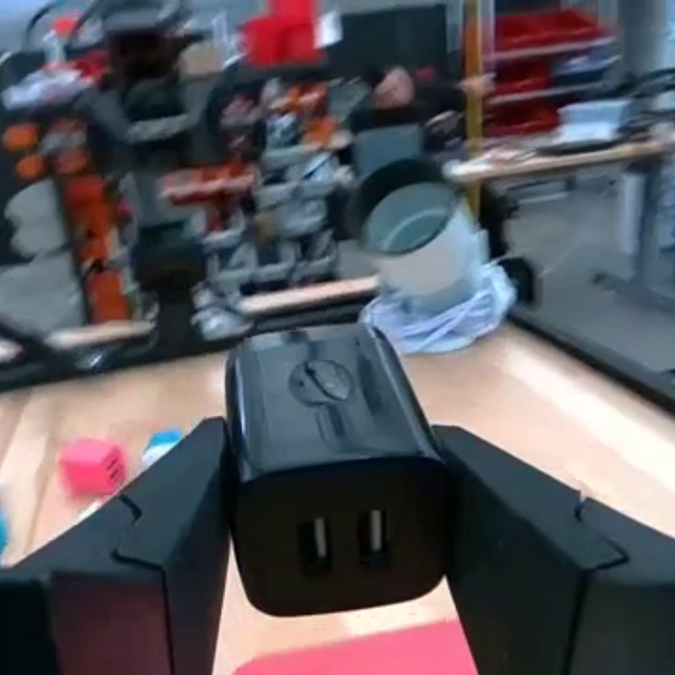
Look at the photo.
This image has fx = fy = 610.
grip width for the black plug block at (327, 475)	30 mm
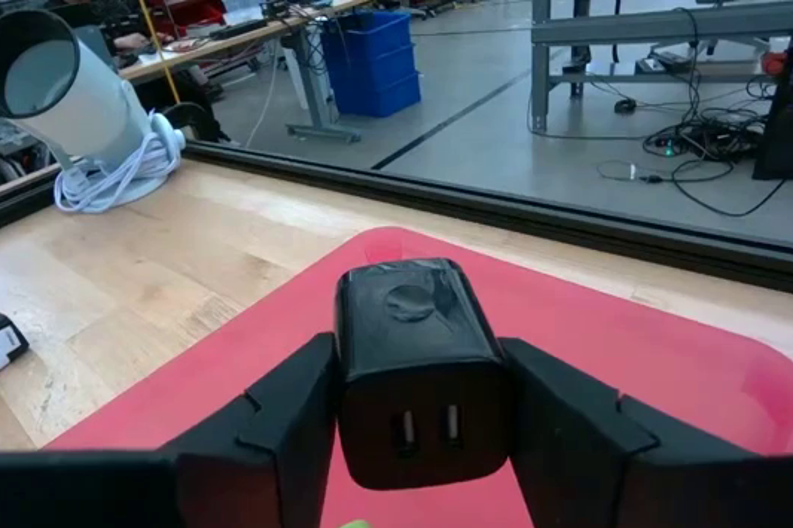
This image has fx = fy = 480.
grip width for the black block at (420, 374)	28 mm
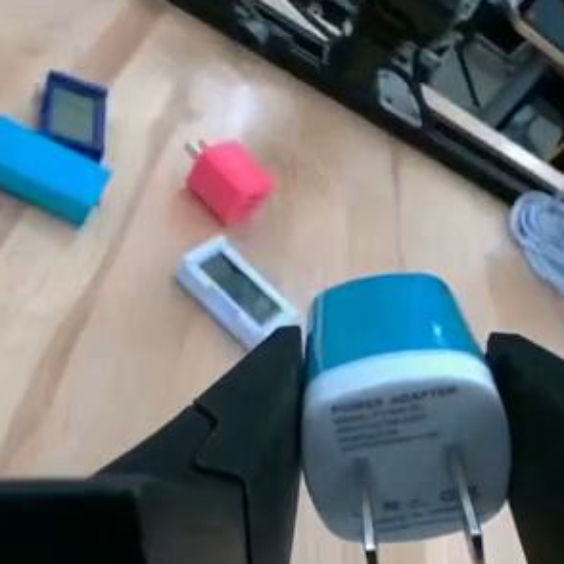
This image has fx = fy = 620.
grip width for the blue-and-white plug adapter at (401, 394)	28 mm
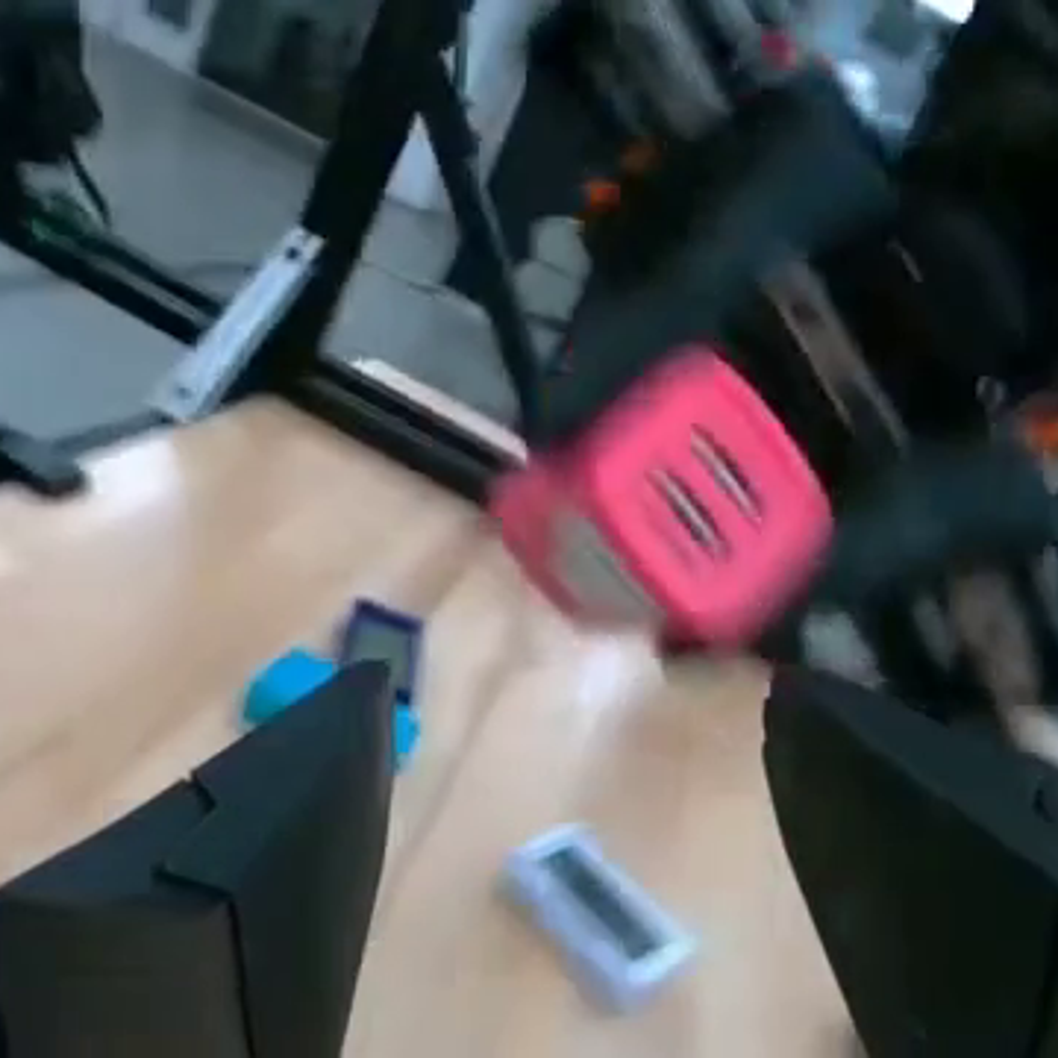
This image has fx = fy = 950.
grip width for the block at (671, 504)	44 mm
